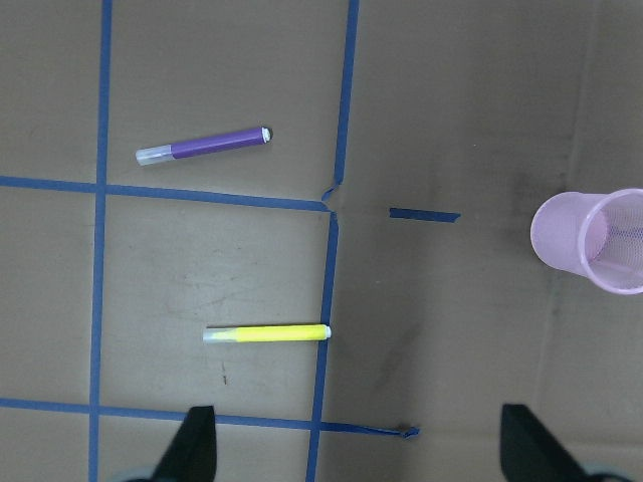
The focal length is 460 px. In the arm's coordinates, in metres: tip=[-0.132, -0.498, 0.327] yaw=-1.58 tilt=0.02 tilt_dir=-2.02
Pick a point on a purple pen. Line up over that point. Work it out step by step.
Purple pen: at (203, 148)
Spot straight below the gripper: (330, 262)
Error right in the picture: about -0.124 m
Error up in the picture: about 0.119 m
Picture right, in the arm's axes = (cos(yaw), sin(yaw)) = (cos(-1.58), sin(-1.58)) = (-0.009, -1.000)
Picture up, in the arm's axes = (-sin(yaw), cos(yaw)) = (1.000, -0.009)
Move = error right * picture right + error up * picture up = -0.124 * (-0.009, -1.000) + 0.119 * (1.000, -0.009) = (0.120, 0.123) m
Goal = tip + move = (-0.132, -0.498) + (0.120, 0.123) = (-0.012, -0.375) m
Length of the move = sqrt(0.120^2 + 0.123^2) = 0.172 m
Lined up before the move (within 0.02 m)? 0.172 >= 0.02, so no
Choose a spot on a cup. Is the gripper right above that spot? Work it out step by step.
Cup: at (593, 242)
Spot straight below the gripper: (330, 262)
Error right in the picture: about 0.270 m
Error up in the picture: about 0.018 m
Picture right, in the arm's axes = (cos(yaw), sin(yaw)) = (cos(-1.58), sin(-1.58)) = (-0.009, -1.000)
Picture up, in the arm's axes = (-sin(yaw), cos(yaw)) = (1.000, -0.009)
Move = error right * picture right + error up * picture up = 0.270 * (-0.009, -1.000) + 0.018 * (1.000, -0.009) = (0.016, -0.270) m
Goal = tip + move = (-0.132, -0.498) + (0.016, -0.270) = (-0.116, -0.768) m
Length of the move = sqrt(0.016^2 + (-0.270)^2) = 0.270 m
Lined up (within 0.02 m)? 0.270 >= 0.02, so no
